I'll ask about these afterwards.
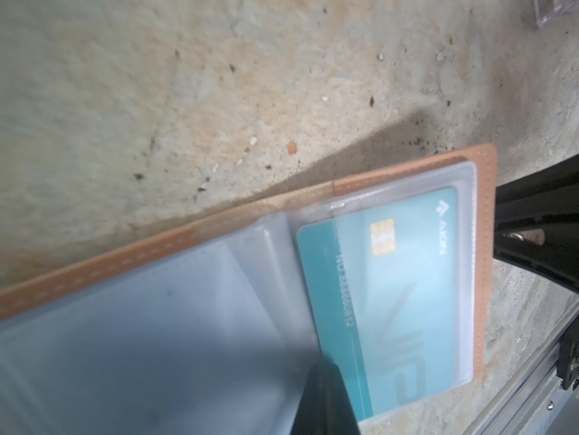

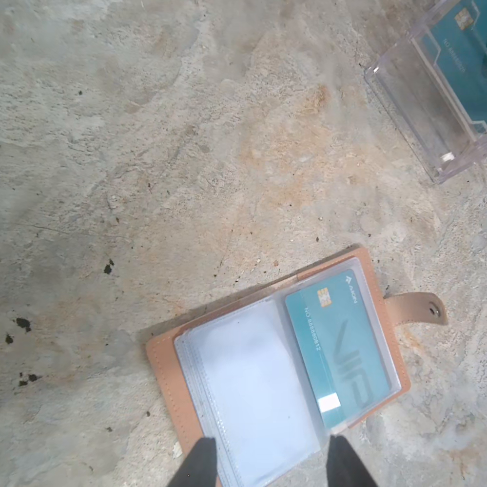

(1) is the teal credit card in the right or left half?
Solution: right
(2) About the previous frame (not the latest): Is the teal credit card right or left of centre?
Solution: right
